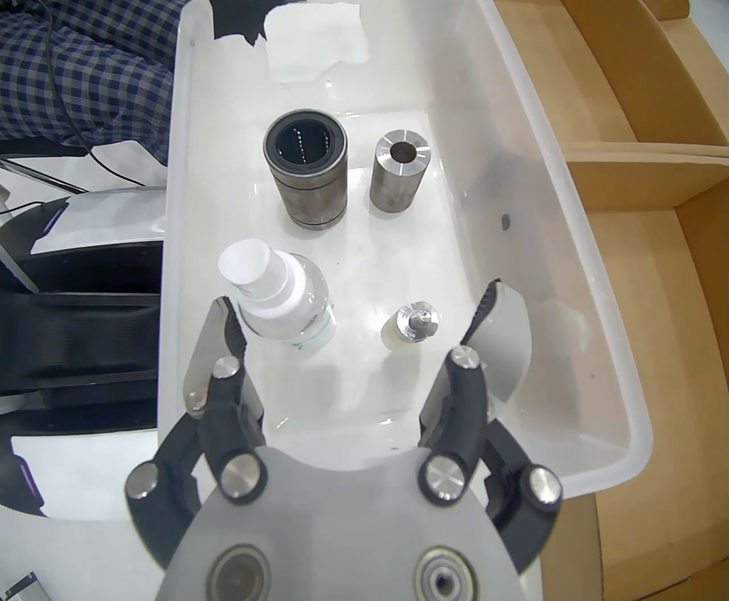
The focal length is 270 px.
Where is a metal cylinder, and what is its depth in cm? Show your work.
Location: (304, 144)
Opposite edges: (305, 109), (305, 227)
Size in the image = 227 - 109 = 118 px
Real size: about 8.0 cm
Distance from the camera = focal length * real size / size in the image = 270 * 8.0 / 118 = 18.3 cm
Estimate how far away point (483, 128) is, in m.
0.178
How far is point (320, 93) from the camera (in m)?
0.230
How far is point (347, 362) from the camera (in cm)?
20.5
